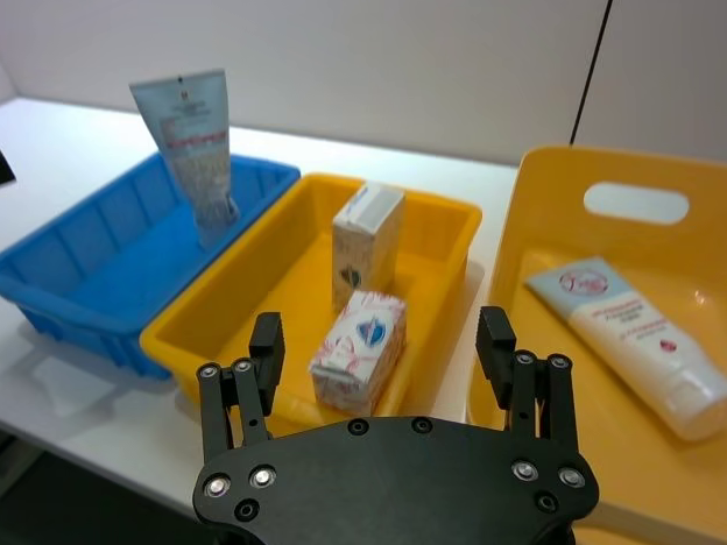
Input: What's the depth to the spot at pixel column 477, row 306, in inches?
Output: 16.0
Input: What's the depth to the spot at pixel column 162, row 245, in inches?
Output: 19.4
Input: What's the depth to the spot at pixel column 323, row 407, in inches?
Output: 10.3
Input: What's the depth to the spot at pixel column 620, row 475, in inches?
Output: 11.4
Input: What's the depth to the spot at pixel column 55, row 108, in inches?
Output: 30.2
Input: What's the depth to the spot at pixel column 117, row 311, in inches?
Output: 16.8
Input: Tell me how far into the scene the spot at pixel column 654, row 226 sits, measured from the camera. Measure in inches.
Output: 15.1
